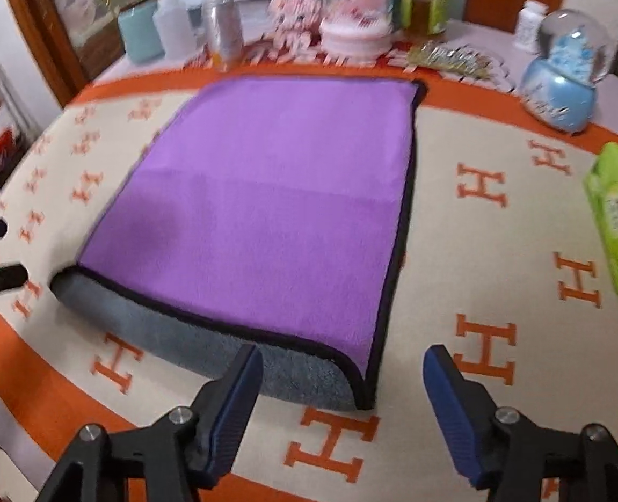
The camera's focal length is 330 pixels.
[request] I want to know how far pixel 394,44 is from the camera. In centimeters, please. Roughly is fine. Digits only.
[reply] 43
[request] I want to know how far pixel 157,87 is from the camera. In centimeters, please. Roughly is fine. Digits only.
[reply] 44
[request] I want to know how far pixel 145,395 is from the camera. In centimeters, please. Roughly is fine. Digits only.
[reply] 20
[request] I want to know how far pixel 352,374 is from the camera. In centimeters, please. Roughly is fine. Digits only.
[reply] 17
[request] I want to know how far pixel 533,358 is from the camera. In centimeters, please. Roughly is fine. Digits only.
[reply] 18
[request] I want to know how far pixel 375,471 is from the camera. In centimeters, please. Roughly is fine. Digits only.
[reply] 16
